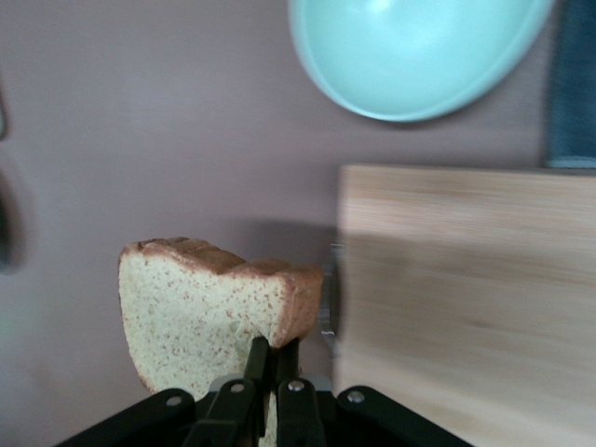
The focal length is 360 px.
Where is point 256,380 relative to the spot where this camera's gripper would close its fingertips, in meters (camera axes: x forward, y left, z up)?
(-0.039, 0.004, 0.006)

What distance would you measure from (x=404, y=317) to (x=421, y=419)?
0.624 feet

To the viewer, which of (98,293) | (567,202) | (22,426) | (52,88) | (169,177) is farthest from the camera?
(22,426)

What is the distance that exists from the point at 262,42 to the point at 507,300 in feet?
0.884

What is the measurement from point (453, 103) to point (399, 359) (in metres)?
0.201

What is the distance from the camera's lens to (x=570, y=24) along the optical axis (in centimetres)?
19.6

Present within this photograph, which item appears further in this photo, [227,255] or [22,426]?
[22,426]

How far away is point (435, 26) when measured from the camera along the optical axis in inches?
8.74

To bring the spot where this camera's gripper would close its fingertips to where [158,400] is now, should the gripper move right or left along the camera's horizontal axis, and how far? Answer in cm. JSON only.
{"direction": "left", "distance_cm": 3.2}

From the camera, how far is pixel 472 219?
241mm

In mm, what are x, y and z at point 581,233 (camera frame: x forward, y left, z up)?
(215, -169, -5)

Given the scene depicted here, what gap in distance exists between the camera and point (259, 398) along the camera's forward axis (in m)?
0.123

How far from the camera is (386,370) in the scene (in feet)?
0.985

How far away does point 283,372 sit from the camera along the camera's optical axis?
13.0 cm

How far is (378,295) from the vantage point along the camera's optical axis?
0.941 feet

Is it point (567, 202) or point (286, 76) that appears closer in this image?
point (567, 202)

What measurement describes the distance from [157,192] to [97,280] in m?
0.193

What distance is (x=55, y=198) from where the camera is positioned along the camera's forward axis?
49.4 cm

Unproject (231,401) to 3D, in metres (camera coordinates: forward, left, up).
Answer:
(0.109, 0.021, -0.054)

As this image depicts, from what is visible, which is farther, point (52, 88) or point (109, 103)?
point (52, 88)

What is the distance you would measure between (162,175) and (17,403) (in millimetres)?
711

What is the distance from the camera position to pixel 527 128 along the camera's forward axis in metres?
0.222

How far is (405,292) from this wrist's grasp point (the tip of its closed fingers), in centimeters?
14.5

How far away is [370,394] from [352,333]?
0.204 meters

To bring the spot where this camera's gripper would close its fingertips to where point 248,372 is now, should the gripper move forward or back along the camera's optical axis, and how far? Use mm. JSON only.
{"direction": "back", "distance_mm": 36}

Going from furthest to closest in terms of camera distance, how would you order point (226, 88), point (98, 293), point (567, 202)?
point (98, 293), point (226, 88), point (567, 202)

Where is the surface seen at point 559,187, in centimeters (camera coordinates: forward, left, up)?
(21.4, -15.6, 2.2)
